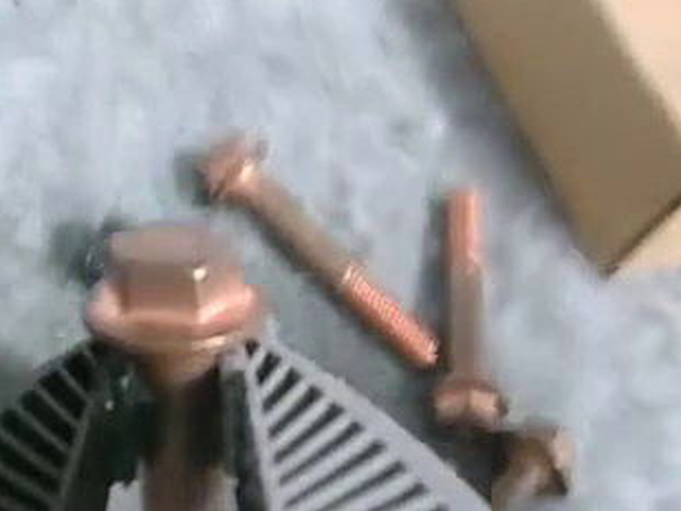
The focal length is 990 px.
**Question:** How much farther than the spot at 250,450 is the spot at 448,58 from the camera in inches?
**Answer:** 8.4 in

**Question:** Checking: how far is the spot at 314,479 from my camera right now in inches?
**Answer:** 3.9 in

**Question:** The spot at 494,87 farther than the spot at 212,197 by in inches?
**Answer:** 2.5 in

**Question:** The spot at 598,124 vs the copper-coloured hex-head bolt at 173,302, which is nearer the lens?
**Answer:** The copper-coloured hex-head bolt at 173,302

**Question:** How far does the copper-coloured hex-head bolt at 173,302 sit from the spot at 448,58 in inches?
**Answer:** 8.7 in

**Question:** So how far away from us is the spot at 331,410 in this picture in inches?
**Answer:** 4.4 in

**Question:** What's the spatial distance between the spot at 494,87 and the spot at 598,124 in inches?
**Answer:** 1.6 in

